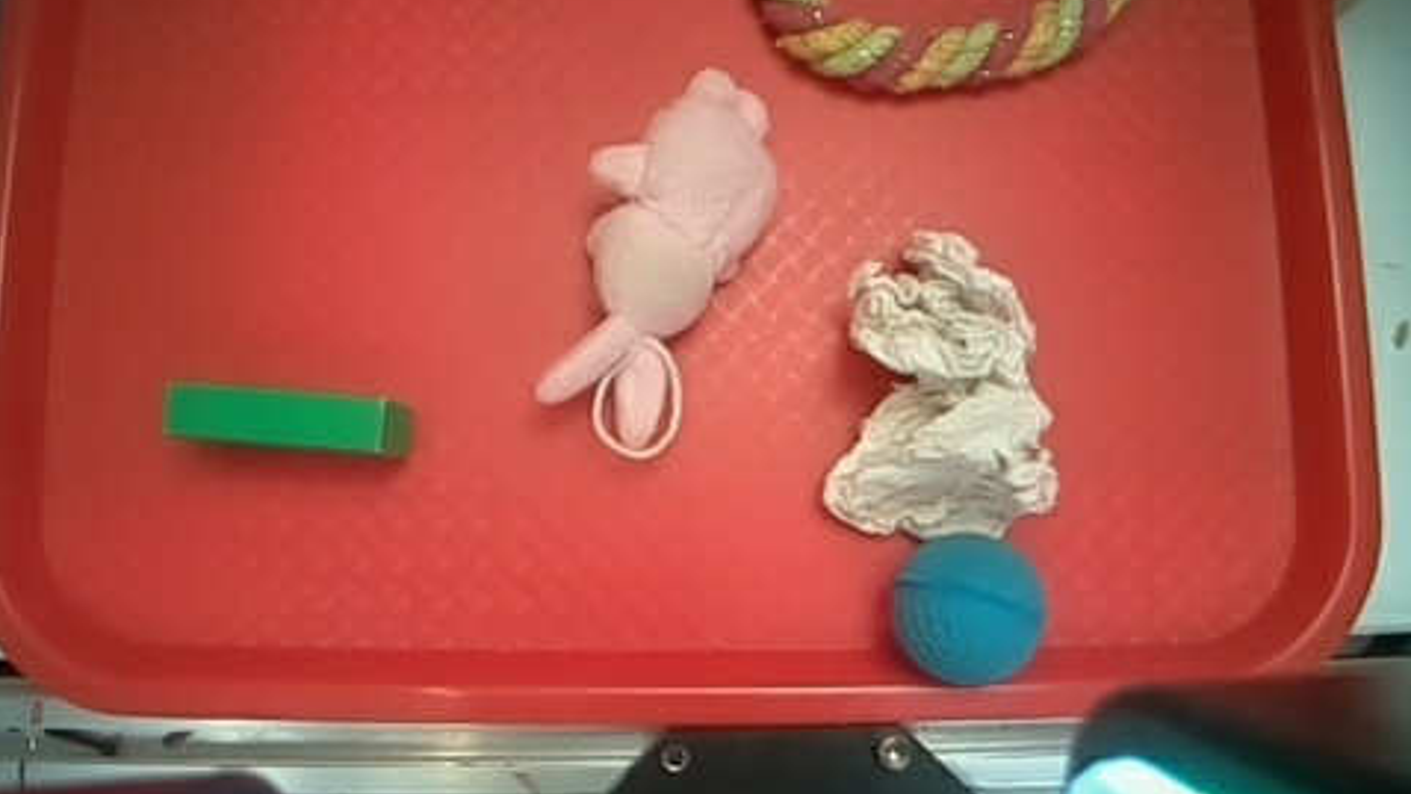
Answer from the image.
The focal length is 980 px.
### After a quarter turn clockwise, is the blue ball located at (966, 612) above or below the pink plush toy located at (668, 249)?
Below.

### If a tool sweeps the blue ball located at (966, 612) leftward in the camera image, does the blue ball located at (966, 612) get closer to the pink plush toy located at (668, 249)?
Yes.

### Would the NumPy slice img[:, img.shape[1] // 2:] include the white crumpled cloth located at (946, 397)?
Yes.

